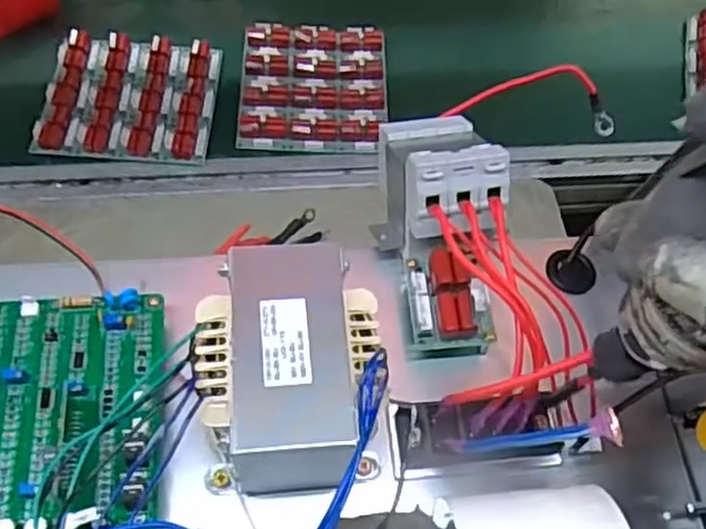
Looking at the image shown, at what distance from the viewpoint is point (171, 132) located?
0.769 m

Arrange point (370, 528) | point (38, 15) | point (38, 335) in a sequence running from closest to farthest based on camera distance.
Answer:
point (370, 528), point (38, 335), point (38, 15)

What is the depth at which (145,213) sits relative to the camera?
2.379ft

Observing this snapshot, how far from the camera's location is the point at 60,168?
2.467ft

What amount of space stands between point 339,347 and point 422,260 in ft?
0.351

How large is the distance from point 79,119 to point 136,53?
11.2 cm

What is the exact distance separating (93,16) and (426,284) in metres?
0.643

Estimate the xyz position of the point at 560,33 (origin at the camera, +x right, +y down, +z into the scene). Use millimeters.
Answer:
(256, -287, 882)

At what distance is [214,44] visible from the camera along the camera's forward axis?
0.836m

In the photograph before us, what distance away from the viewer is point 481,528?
0.294 meters

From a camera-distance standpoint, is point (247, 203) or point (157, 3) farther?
point (157, 3)

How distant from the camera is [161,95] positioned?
78.5 centimetres

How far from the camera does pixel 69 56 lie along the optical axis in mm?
799

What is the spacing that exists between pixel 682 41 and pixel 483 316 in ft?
2.215

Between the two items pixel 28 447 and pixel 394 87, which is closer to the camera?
pixel 28 447

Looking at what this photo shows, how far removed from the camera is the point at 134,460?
34.6 cm

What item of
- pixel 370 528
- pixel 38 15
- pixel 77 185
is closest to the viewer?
pixel 370 528

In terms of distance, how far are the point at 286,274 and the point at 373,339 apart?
5.1 cm

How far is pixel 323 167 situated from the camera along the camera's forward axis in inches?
30.32

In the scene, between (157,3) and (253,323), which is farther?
(157,3)

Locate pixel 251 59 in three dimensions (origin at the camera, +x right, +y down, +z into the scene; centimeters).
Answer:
(-11.7, -23.6, 81.8)

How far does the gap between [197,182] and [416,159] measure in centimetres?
41.7

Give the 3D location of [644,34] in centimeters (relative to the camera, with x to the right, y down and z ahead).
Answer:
(36.6, -28.9, 89.5)
